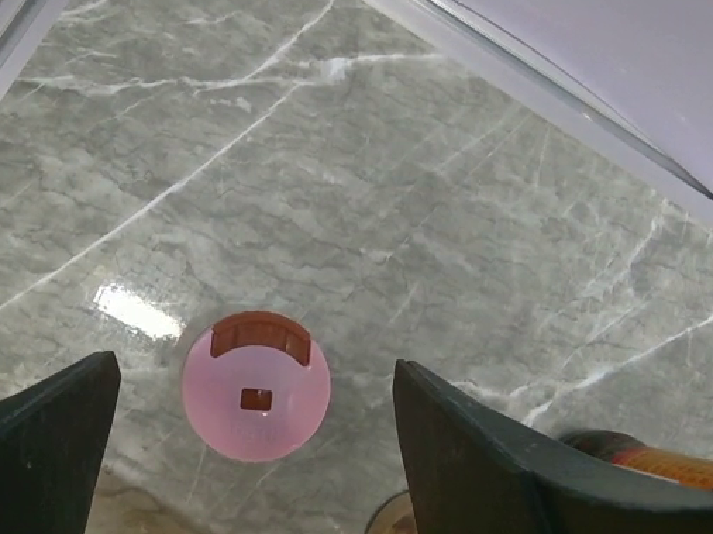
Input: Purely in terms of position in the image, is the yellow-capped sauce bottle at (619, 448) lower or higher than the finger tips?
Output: lower
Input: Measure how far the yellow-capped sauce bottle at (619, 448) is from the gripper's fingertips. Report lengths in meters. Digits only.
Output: 0.218
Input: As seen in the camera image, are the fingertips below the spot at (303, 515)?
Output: no
